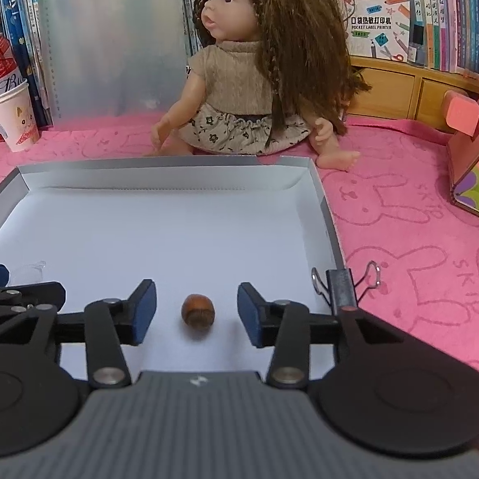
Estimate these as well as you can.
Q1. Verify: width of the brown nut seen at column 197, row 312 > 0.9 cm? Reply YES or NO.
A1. YES.

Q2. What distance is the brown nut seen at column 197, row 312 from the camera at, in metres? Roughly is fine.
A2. 0.17 m.

